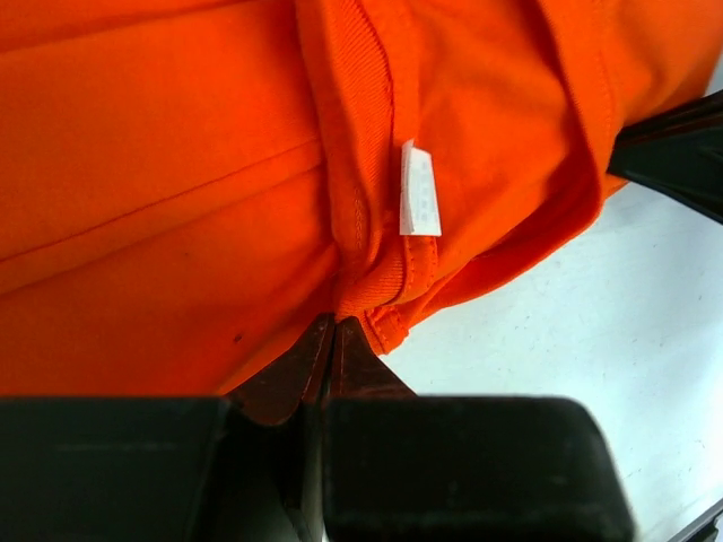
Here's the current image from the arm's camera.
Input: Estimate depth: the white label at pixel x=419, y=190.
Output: 13.1 cm
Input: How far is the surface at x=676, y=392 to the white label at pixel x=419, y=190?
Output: 35.7 cm
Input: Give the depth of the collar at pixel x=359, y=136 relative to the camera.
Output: 12.1 cm
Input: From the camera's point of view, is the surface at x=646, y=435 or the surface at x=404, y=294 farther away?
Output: the surface at x=646, y=435
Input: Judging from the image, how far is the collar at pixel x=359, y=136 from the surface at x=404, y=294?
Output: 5.2 cm
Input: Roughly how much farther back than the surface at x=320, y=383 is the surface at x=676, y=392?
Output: 27.1 cm
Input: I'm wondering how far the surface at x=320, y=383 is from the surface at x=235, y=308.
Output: 6.3 cm
